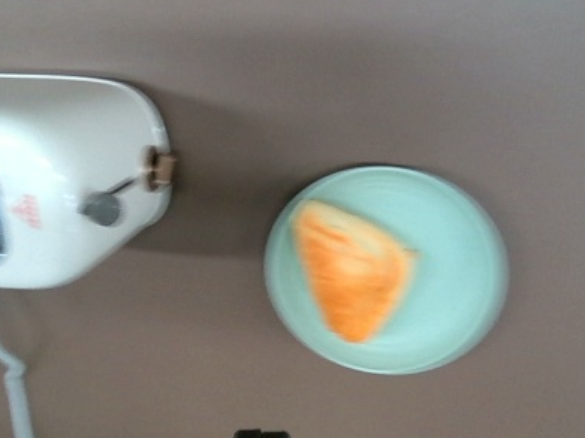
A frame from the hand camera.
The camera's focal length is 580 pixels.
In terms of width, is the bread slice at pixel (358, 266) larger than 6cm?
A: Yes
B: No
A
Pretend the robot grabs the toaster and brings it to the bread slice. Does the gripper carry it left or right in the frame?
A: left
B: right
B
Judging by the image, which way, down or up, should the toaster go to reach the bread slice?
A: up
B: down
B
